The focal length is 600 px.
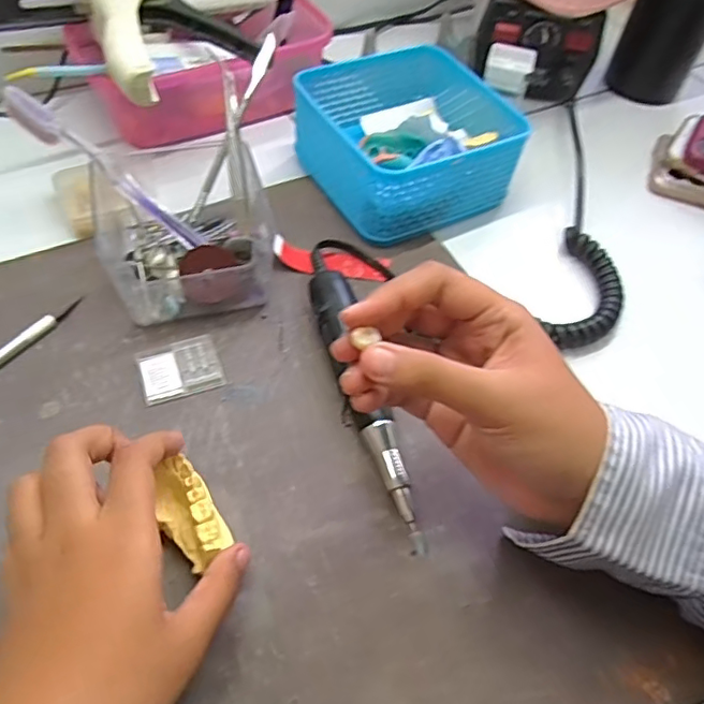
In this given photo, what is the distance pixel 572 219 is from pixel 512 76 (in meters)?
0.126

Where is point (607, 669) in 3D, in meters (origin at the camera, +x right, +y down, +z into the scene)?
(0.117, 0.145, 0.275)

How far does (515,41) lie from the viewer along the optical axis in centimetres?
49.8

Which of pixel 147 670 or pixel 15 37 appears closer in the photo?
pixel 147 670

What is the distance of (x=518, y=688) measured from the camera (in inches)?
10.56

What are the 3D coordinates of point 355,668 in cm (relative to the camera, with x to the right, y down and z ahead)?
(0.2, 14.0, 26.6)

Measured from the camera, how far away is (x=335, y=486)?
314mm

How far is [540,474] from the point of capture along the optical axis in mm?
240

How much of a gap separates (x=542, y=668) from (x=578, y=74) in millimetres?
465

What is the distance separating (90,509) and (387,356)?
0.131 meters

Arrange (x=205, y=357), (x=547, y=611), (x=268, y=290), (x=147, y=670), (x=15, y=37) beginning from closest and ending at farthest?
(x=147, y=670) → (x=547, y=611) → (x=205, y=357) → (x=268, y=290) → (x=15, y=37)

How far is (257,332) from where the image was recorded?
369 mm

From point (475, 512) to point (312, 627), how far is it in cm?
10.1

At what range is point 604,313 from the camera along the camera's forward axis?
0.380 m

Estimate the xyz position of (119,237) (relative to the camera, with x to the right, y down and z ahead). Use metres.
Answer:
(-0.149, -0.073, 0.384)

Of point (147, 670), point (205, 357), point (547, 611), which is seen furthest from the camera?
point (205, 357)

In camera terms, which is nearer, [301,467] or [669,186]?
[301,467]

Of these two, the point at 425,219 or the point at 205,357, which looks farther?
the point at 425,219

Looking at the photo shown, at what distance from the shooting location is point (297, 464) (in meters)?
0.320

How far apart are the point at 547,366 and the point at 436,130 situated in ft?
0.787

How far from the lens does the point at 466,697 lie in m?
0.264

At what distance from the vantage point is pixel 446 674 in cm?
26.8

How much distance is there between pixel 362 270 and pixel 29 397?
0.213m
